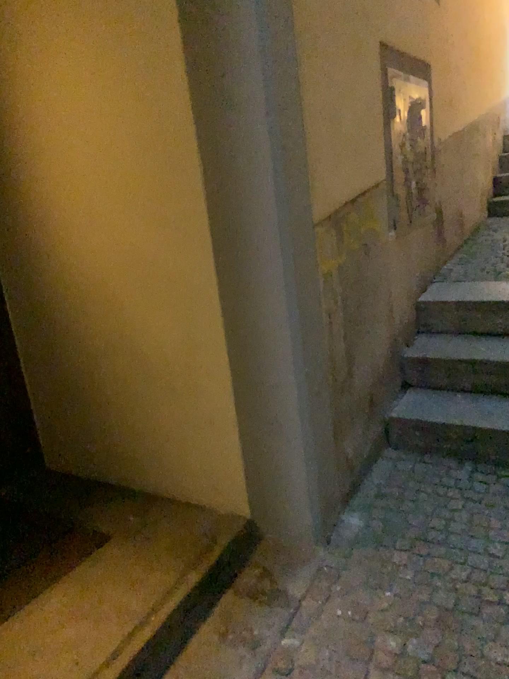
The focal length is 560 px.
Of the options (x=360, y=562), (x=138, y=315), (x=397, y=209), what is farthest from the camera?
(x=397, y=209)

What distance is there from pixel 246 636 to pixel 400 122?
86.0 inches

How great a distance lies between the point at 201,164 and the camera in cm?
169

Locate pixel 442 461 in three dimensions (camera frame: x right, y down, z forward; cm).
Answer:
(79, 54, 233)

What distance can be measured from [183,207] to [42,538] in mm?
1292

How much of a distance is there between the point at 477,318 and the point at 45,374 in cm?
203

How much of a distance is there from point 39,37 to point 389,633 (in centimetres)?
214

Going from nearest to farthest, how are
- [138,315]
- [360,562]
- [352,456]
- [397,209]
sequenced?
[360,562], [138,315], [352,456], [397,209]

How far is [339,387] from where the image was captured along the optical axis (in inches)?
79.4

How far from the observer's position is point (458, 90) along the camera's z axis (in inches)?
142

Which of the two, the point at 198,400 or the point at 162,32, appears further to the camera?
the point at 198,400

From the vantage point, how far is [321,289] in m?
1.86

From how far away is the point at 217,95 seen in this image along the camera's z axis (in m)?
1.60

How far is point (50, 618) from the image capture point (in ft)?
5.37

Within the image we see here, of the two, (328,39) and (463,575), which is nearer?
(463,575)

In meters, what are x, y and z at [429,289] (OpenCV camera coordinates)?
(0.95, -0.23, 3.03)

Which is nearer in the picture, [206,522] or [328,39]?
[328,39]

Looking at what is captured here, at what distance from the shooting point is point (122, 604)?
1.66 metres

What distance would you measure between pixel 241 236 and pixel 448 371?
1433 millimetres

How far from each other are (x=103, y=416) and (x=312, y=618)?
1.12m

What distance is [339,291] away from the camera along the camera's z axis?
200 centimetres

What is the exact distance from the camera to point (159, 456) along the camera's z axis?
2.15 meters

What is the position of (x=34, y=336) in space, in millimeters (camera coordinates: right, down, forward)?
(-916, 20, 2346)
